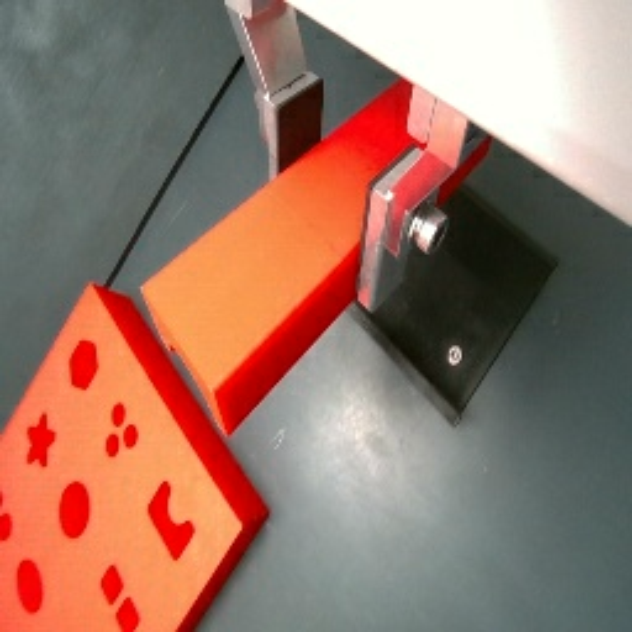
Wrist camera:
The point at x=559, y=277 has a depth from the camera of 28.0 cm.
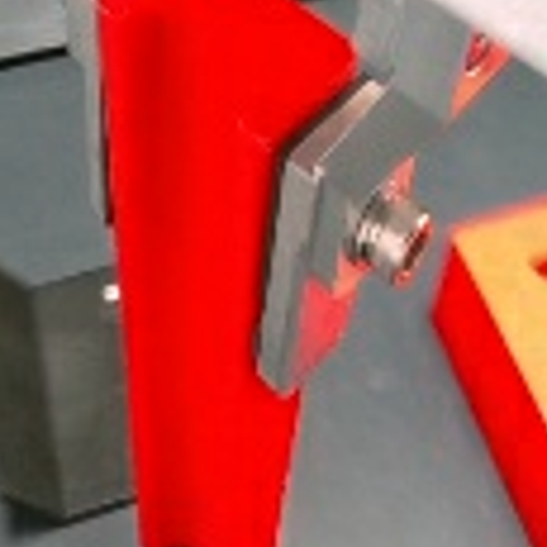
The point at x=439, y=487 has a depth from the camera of 38.5 cm.
